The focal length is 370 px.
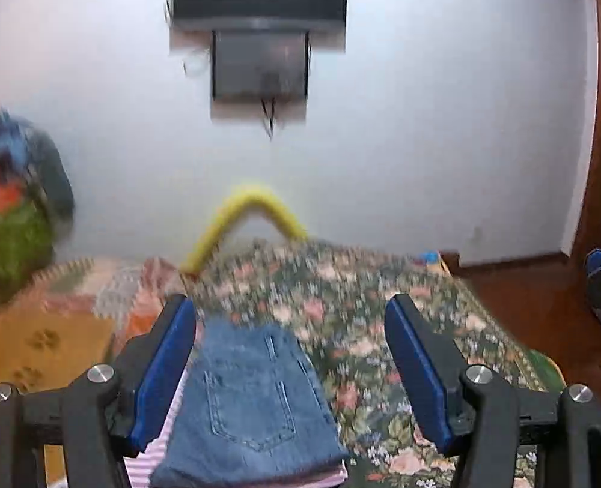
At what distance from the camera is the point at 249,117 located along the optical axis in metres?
1.497

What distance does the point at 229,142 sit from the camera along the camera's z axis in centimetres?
152.7

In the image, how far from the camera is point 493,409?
6.5 cm

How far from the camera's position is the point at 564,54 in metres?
1.574

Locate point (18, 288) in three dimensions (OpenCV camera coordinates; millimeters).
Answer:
(-1122, 210, 1160)

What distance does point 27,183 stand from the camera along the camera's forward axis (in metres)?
1.230

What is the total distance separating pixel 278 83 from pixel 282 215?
0.591m

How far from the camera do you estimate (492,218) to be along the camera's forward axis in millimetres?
1928

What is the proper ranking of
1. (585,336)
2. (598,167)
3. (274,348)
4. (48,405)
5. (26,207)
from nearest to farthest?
(48,405) < (274,348) < (26,207) < (585,336) < (598,167)

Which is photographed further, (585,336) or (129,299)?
(585,336)

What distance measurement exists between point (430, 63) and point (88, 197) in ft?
5.654

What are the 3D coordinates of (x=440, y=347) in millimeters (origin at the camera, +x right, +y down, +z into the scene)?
(36, 28, 89)

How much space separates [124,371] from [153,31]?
1612 mm

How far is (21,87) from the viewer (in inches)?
48.46

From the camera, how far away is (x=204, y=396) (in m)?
0.457

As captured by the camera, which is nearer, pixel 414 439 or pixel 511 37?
pixel 414 439

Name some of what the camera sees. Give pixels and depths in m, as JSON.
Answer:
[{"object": "folded jeans", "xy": [250, 415], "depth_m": 0.445}, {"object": "flowered bed", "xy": [364, 381], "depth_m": 0.564}, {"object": "striped pink cloth", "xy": [144, 470], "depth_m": 0.387}]

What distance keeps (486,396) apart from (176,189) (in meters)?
1.631
